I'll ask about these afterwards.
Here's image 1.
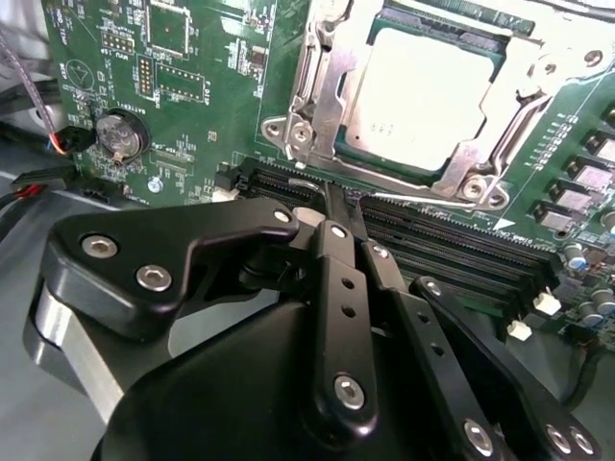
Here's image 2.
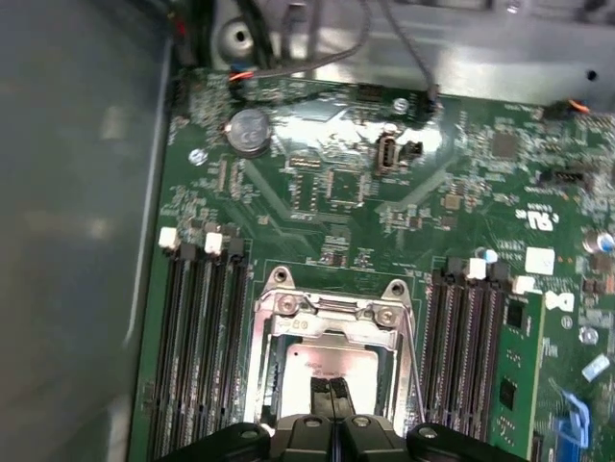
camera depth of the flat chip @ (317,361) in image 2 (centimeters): 17.1
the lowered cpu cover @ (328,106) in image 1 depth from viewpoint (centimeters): 13.6
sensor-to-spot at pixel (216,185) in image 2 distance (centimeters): 18.3
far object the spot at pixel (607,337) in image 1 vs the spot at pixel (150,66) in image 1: spot at pixel (607,337) in image 1
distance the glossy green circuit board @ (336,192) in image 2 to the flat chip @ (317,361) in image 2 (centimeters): 7.8
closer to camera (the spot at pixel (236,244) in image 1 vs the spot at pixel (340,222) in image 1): spot at pixel (236,244) in image 1
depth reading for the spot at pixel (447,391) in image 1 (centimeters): 7.1
